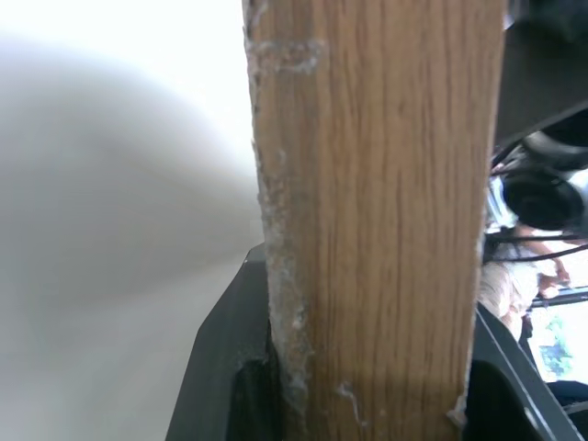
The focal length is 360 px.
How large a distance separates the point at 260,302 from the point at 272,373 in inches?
0.51

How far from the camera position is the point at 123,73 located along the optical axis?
143 millimetres

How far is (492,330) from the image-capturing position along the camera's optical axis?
6.9cm

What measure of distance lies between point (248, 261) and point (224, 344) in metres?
0.02

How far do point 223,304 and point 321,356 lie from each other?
0.02 m

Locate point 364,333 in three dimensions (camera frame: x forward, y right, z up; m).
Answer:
(0.059, 0.011, -0.018)

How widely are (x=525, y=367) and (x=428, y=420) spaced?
0.064 feet

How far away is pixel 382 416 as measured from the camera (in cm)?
6.1

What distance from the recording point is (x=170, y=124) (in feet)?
0.50

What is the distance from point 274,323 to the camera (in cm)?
6.1

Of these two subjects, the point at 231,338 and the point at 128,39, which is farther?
the point at 128,39

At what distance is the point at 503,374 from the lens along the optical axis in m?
0.06

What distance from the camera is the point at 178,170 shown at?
15.0cm

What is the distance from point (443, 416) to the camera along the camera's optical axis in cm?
6.1

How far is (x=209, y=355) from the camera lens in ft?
0.20

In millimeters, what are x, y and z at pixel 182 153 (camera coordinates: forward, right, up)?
(154, -47, 29)

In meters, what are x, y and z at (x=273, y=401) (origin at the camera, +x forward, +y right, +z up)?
(0.063, -0.004, -0.031)

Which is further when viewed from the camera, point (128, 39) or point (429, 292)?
point (128, 39)

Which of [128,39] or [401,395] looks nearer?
[401,395]

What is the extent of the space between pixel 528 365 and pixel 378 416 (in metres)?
0.03

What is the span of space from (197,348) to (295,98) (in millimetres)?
45
